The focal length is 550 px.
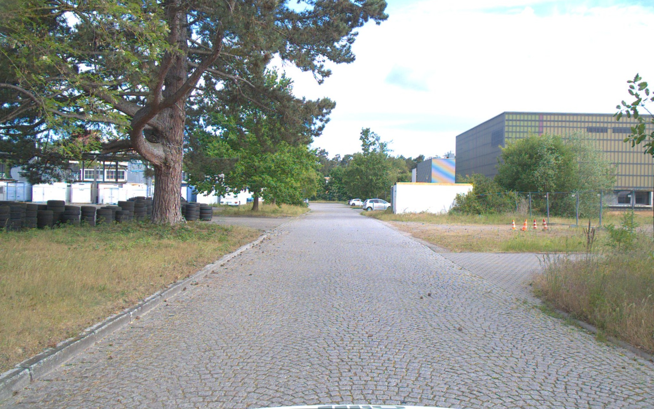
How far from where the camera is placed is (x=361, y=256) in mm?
14862

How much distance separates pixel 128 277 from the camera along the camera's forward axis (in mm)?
8847

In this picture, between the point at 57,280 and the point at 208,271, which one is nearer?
the point at 57,280

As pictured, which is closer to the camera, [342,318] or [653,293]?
[342,318]

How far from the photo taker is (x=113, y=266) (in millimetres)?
9332

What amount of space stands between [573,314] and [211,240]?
10984 mm

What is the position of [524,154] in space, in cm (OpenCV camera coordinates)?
(1517, -353, 4337)

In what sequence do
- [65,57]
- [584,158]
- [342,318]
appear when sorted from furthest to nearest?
[584,158] → [65,57] → [342,318]

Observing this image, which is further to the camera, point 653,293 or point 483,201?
point 483,201

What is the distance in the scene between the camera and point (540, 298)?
9.29 meters

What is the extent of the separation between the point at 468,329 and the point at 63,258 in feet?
23.5

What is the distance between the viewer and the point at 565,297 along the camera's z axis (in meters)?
8.69

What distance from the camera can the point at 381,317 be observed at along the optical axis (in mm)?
7316

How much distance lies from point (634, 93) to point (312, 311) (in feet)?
17.0

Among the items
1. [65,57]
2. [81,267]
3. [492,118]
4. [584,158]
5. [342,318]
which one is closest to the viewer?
[342,318]

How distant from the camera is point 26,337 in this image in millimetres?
5471

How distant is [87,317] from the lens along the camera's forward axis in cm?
625

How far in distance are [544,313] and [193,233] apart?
12390 mm

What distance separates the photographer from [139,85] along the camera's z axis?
10136 millimetres

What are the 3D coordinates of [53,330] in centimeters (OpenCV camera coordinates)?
(-290, 128, 572)

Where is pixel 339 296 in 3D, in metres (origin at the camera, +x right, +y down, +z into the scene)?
(0.12, 1.46, 8.82)

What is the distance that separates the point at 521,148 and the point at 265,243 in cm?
3053

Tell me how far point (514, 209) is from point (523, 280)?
105 feet
